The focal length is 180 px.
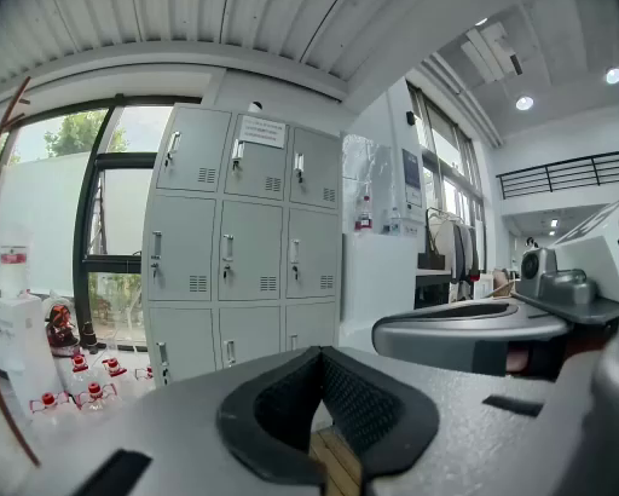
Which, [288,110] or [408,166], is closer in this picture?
[288,110]

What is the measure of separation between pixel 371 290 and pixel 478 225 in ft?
14.494

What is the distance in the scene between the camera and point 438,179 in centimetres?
265.5

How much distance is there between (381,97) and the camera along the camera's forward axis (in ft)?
6.011

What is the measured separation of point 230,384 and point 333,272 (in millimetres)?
864

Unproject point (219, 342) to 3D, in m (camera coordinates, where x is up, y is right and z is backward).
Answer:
(-0.398, -0.386, -0.676)

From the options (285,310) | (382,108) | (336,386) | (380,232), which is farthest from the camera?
(382,108)

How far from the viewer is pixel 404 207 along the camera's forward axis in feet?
5.900

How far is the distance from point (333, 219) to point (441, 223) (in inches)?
68.64

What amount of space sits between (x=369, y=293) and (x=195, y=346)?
876 millimetres

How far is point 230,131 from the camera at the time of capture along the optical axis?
739 millimetres

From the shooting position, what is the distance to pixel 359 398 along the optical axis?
65mm

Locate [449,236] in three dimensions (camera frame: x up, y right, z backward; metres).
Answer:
(0.152, 1.613, -1.799)

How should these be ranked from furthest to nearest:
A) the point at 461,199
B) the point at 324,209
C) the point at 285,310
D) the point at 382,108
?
the point at 461,199, the point at 382,108, the point at 324,209, the point at 285,310

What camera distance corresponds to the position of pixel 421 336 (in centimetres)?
7.5

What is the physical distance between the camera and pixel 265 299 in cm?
76.7

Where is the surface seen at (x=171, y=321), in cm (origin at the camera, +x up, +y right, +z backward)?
(-28.7, -56.1, -60.6)

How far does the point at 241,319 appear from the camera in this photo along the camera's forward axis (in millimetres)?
720

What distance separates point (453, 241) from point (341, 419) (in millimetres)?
2352

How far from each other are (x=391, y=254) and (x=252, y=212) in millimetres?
782

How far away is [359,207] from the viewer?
103.6cm

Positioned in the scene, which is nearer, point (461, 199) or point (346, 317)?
point (346, 317)

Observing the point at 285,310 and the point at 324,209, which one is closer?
the point at 285,310
